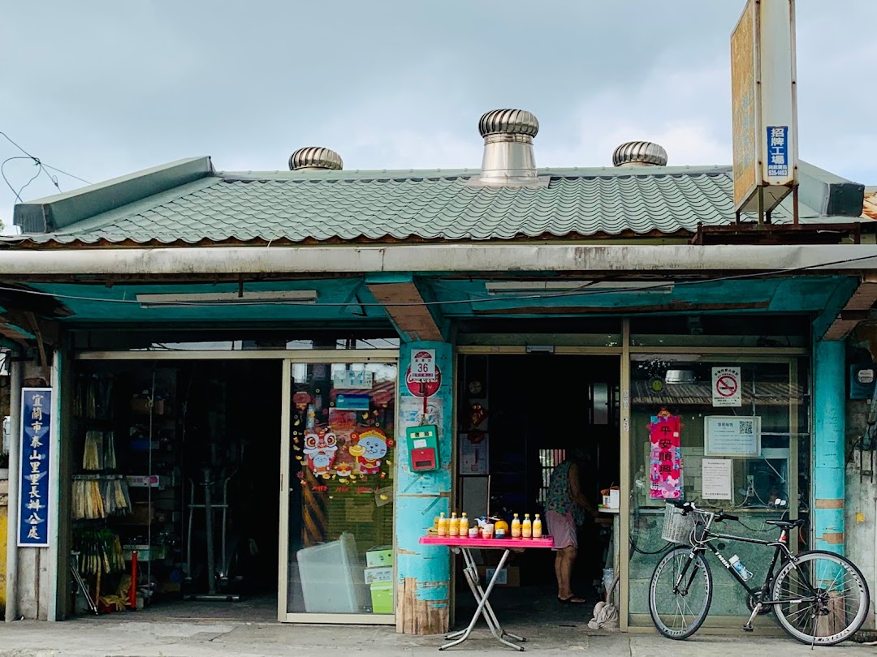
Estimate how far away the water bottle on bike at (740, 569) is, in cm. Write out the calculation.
Edges: (730, 557), (750, 579)
Real size: about 24.6 cm
Size in pixels = sqrt((750 - 730)^2 + (579 - 557)^2) = 30 px
Focal length: about 1110 px
Depth = focal length * real size / size in pixels = 1110 * 24.6 / 30 = 910.2 cm
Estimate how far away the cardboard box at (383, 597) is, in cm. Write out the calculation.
Edges: (381, 581), (381, 614)
Real size: about 29.4 cm
Size in pixels = 614 - 581 = 33 px
Depth = focal length * real size / size in pixels = 1110 * 29.4 / 33 = 988.9 cm
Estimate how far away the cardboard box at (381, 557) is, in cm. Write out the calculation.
Edges: (365, 557), (393, 557)
Real size: about 24.7 cm
Size in pixels = 393 - 365 = 28 px
Depth = focal length * real size / size in pixels = 1110 * 24.7 / 28 = 979.2 cm
